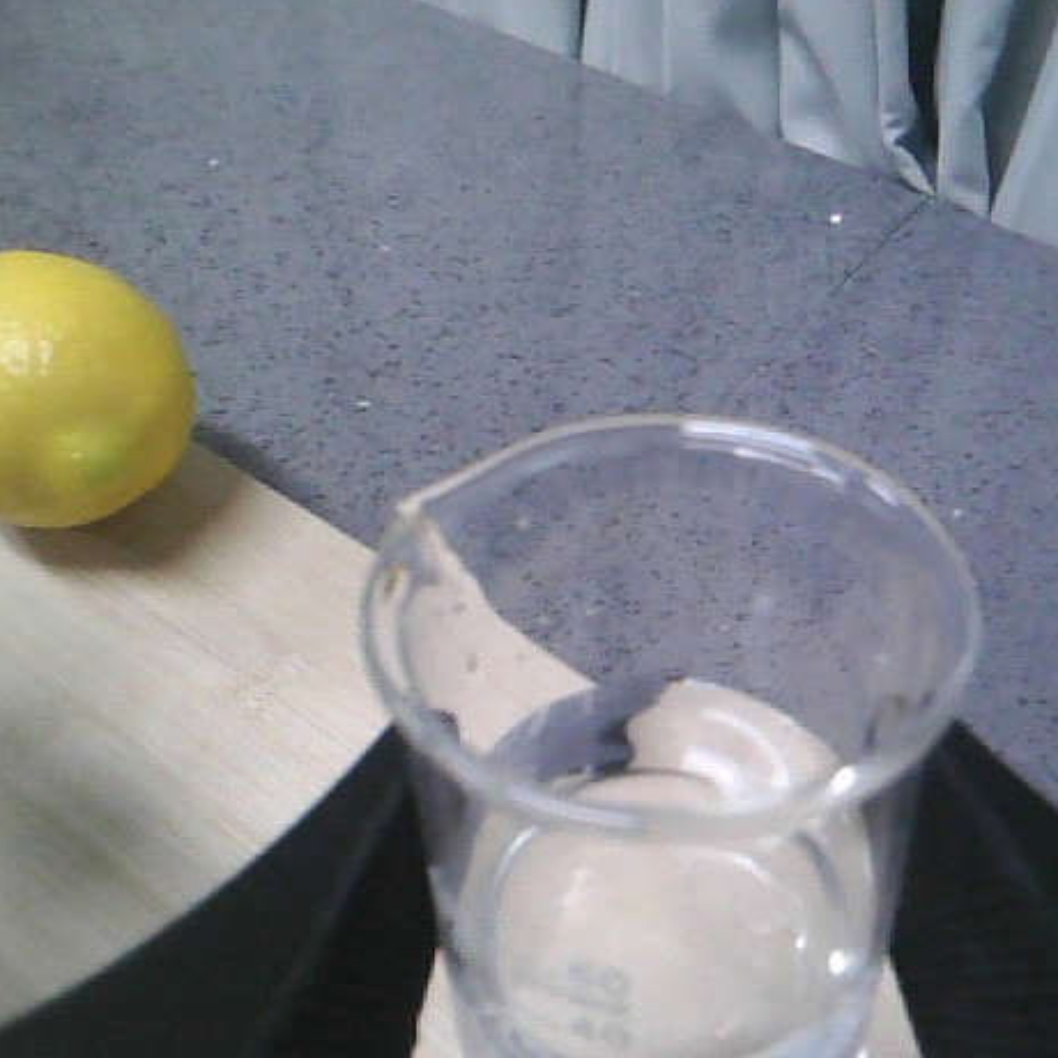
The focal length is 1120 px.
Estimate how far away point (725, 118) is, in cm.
55.6
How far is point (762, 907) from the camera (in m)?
0.128
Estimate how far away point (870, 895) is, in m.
0.127
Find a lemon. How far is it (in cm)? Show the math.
Position in the image: (58, 389)
Opposite edges: (59, 256), (59, 525)
Apparent size = 525 - 256 = 269 px
Real size ≈ 6.4 cm
Distance from the camera = focal length · real size / apparent size = 1120 · 6.4 / 269 = 26.6 cm
